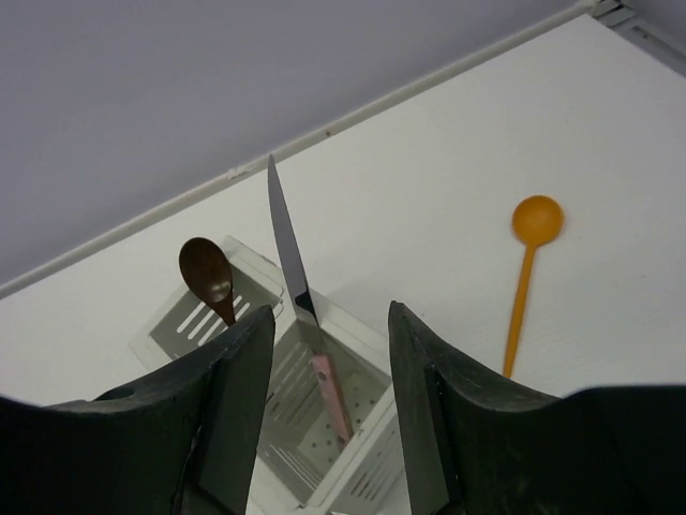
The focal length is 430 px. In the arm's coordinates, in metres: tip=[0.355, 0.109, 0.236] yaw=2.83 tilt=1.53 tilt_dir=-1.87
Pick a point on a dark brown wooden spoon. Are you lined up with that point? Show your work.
Dark brown wooden spoon: at (204, 263)
Spot straight below the gripper: (447, 450)
Offset right in the picture ≈ -0.124 m
Offset up in the picture ≈ 0.101 m
Picture right, in the arm's axes = (cos(yaw), sin(yaw)) = (cos(2.83), sin(2.83)) = (-0.952, 0.307)
Picture up, in the arm's axes = (-sin(yaw), cos(yaw)) = (-0.307, -0.952)
Move = offset right × picture right + offset up × picture up = -0.124 × (-0.952, 0.307) + 0.101 × (-0.307, -0.952) = (0.087, -0.134) m
Target = tip + move = (0.355, 0.109) + (0.087, -0.134) = (0.442, -0.025) m
Length of the move = √(0.087² + (-0.134)²) = 0.160 m
Lined up (within 0.02 m)? 0.160 ≥ 0.02, so no
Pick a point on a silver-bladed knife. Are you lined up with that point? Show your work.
Silver-bladed knife: at (286, 246)
Spot straight below the gripper: (447, 450)
Offset right in the picture ≈ -0.047 m
Offset up in the picture ≈ 0.077 m
Picture right, in the arm's axes = (cos(yaw), sin(yaw)) = (cos(2.83), sin(2.83)) = (-0.952, 0.307)
Picture up, in the arm's axes = (-sin(yaw), cos(yaw)) = (-0.307, -0.952)
Move = offset right × picture right + offset up × picture up = -0.047 × (-0.952, 0.307) + 0.077 × (-0.307, -0.952) = (0.021, -0.088) m
Target = tip + move = (0.355, 0.109) + (0.021, -0.088) = (0.376, 0.021) m
Length of the move = √(0.021² + (-0.088)²) = 0.090 m
Lined up (within 0.02 m)? 0.090 ≥ 0.02, so no
